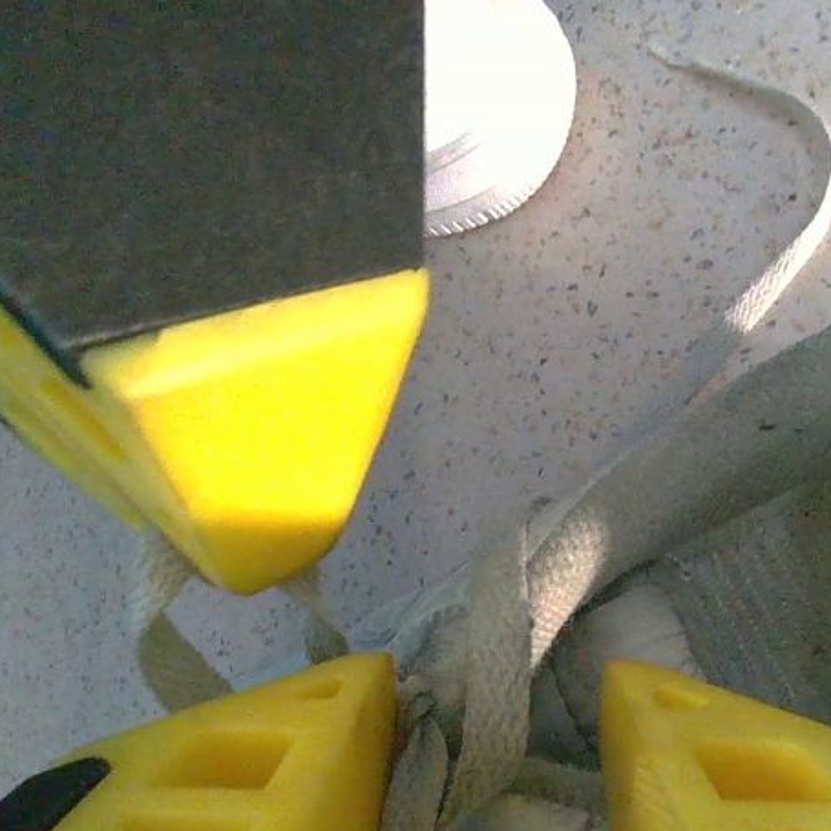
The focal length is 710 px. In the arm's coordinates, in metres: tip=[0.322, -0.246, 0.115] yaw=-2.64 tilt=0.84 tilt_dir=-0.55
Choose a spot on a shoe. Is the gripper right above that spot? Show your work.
Shoe: pixel (501, 72)
Going straight down, the gripper lands at: (497, 698)
Offset right in the picture ≈ -0.032 m
Offset up in the picture ≈ 0.153 m
Picture right, in the arm's axes = (cos(yaw), sin(yaw)) = (cos(-2.64), sin(-2.64)) = (-0.877, -0.481)
Picture up, in the arm's axes = (-sin(yaw), cos(yaw)) = (0.481, -0.877)
Move = offset right × picture right + offset up × picture up = -0.032 × (-0.877, -0.481) + 0.153 × (0.481, -0.877) = (0.102, -0.119) m
Target = tip + move = (0.322, -0.246) + (0.102, -0.119) = (0.424, -0.365) m
Length of the move = √(0.102² + (-0.119)²) = 0.157 m
Lined up (within 0.02 m)? 0.157 ≥ 0.02, so no
